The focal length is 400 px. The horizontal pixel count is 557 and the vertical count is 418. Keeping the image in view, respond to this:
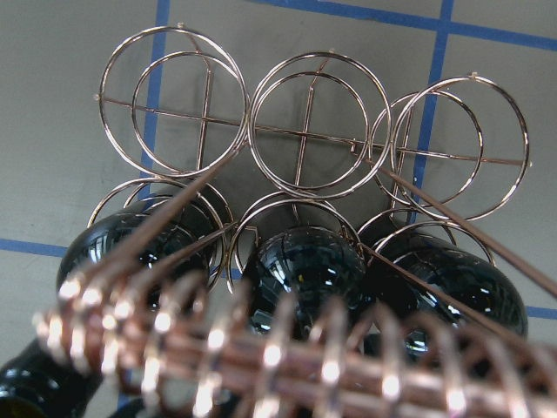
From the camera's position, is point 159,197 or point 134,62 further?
point 134,62

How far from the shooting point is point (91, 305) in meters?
0.137

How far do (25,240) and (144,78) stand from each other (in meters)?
0.179

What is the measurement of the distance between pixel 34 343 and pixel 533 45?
0.409 m

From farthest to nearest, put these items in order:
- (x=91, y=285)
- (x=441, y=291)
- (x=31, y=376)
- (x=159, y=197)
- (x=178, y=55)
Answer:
1. (x=178, y=55)
2. (x=159, y=197)
3. (x=441, y=291)
4. (x=91, y=285)
5. (x=31, y=376)

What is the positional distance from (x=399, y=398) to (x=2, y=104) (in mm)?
379

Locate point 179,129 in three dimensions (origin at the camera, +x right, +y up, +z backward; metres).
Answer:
(-0.086, 0.070, -0.347)

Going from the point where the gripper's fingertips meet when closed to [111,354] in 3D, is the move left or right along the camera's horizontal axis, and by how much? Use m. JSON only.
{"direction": "left", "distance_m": 0.065}

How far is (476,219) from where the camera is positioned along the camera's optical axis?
1.173 feet

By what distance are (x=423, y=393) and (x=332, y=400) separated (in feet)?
0.084

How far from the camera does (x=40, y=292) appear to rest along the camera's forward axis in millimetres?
365

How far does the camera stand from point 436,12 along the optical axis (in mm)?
338

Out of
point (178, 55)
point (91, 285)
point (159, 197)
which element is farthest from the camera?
point (178, 55)

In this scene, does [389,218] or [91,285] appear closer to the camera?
[91,285]

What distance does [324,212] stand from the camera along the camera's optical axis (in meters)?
0.358

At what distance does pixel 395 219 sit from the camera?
0.356 m

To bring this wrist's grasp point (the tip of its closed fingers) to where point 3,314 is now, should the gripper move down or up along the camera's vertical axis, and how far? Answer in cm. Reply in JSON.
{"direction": "down", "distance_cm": 3.7}

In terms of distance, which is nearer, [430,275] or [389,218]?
[430,275]

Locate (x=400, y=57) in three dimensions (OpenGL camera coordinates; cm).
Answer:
(10.3, 13.0, -34.3)

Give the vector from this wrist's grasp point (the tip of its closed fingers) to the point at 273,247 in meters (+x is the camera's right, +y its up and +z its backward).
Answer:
(-0.015, 0.038, -0.052)

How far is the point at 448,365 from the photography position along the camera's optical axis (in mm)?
129

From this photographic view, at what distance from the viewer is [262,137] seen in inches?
13.72

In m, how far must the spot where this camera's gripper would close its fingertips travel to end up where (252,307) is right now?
0.053

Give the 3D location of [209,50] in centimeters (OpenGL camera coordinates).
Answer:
(-5.9, 13.4, -33.9)

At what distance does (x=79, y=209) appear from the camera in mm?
356

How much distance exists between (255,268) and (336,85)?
199mm

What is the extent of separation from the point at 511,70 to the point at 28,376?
0.394m
